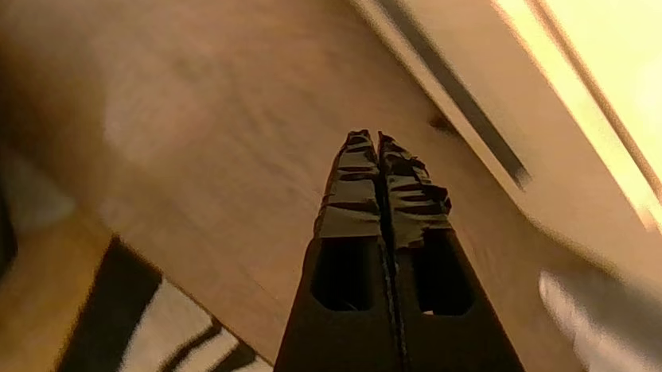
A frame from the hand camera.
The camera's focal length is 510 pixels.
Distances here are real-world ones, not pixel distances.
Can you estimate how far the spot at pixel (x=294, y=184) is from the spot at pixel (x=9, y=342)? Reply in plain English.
A string stretched from the spot at pixel (x=9, y=342) to the spot at pixel (x=294, y=184) would measure 0.461 m.

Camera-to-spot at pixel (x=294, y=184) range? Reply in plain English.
The picture puts the spot at pixel (x=294, y=184) at a depth of 0.760 m.

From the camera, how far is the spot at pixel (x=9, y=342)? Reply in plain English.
Relative to the camera, the spot at pixel (x=9, y=342) sits at a depth of 0.716 m.

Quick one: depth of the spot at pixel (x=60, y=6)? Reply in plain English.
The picture puts the spot at pixel (x=60, y=6) at a depth of 0.647 m.

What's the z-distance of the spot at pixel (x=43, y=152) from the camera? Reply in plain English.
The spot at pixel (x=43, y=152) lies at roughly 0.681 m from the camera.

